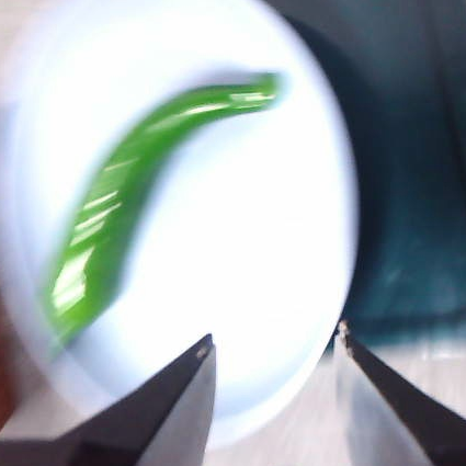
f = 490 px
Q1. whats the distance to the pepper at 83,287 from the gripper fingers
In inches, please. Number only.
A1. 5.7

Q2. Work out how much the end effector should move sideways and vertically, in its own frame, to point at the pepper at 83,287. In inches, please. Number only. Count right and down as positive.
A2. [-3.6, 1.2]

